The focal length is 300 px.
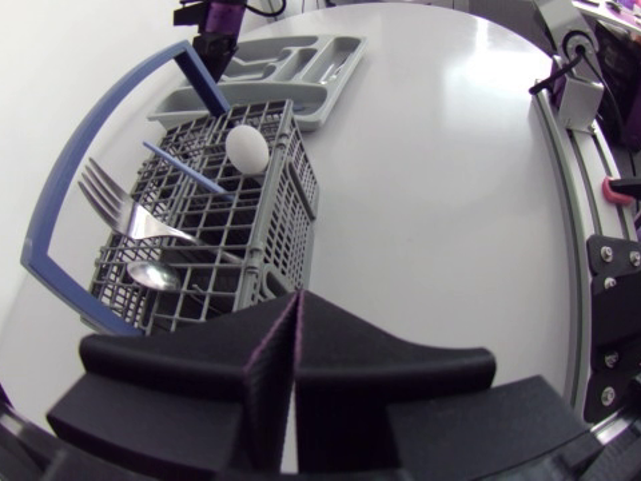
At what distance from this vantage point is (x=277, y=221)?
21.4 cm

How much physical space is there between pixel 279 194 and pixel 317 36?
46.2 centimetres

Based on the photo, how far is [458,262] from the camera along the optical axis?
260 mm

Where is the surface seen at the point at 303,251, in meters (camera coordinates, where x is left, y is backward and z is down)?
(0.015, -0.277, 0.010)

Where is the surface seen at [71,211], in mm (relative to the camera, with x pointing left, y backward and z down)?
(536, -488, -50)

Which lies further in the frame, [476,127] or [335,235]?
[476,127]

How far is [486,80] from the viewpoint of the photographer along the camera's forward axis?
0.386 m

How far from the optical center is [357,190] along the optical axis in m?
0.330

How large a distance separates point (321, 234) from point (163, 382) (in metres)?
0.276

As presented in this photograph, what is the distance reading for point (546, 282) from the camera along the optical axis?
223mm

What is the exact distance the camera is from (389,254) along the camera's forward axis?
28.1 cm

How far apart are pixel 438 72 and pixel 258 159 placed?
15.57 inches

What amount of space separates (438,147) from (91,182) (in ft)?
1.147

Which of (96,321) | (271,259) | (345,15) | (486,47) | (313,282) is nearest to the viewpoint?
(96,321)

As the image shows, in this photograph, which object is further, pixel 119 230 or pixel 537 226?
pixel 537 226

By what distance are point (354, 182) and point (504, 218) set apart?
17.0 cm

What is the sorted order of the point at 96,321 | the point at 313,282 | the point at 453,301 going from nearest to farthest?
1. the point at 96,321
2. the point at 453,301
3. the point at 313,282

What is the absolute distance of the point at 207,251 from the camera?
18.0cm

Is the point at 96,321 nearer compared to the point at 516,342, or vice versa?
the point at 96,321

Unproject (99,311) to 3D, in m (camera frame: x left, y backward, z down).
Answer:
(0.119, -0.130, 0.042)

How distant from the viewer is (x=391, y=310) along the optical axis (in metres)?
0.253

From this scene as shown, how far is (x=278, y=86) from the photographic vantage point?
1.387ft

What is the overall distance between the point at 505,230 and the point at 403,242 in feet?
0.349
